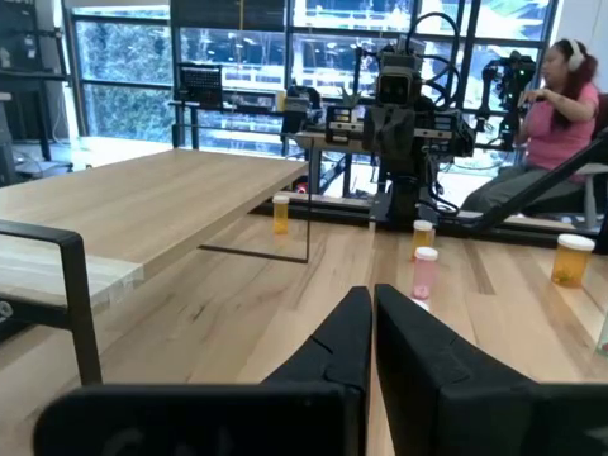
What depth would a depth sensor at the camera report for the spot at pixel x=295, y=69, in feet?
Depth: 13.4 ft.
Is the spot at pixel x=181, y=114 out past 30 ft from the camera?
no
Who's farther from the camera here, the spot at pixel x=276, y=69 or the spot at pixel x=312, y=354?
The spot at pixel x=276, y=69 is the farther one.
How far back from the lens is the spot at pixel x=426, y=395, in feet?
Maybe 0.2 ft.
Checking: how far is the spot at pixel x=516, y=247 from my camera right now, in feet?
The spot at pixel x=516, y=247 sits about 2.3 ft away.
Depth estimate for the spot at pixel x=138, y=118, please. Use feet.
Maybe 14.4 ft.
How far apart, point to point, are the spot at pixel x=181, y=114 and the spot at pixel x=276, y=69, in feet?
Looks like 3.6 ft.
